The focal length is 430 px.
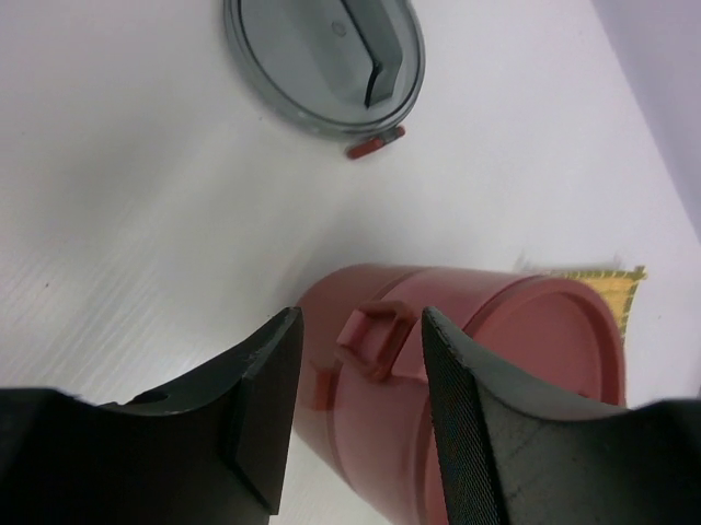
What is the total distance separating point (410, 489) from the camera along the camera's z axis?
6.32 inches

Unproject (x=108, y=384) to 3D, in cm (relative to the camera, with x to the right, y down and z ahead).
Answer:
(-14.1, 6.9, 24.2)

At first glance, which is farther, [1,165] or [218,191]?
[218,191]

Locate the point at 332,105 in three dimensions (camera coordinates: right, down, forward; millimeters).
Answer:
(-15, -100, 271)

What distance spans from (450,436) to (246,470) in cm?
5.0

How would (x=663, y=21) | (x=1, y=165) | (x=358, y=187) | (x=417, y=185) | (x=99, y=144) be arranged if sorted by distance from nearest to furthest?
(x=1, y=165), (x=99, y=144), (x=358, y=187), (x=417, y=185), (x=663, y=21)

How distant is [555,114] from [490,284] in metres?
0.36

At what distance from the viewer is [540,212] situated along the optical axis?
1.497ft

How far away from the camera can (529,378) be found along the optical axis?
8.7 cm

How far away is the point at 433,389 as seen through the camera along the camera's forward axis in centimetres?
13.0

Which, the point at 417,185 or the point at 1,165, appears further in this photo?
the point at 417,185

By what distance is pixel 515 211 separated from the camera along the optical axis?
1.420 ft

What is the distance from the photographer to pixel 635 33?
0.50m

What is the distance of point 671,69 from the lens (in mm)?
509

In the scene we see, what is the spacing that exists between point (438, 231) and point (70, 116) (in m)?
0.28

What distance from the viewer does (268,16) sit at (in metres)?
0.26

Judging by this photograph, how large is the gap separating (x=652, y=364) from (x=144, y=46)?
731 millimetres
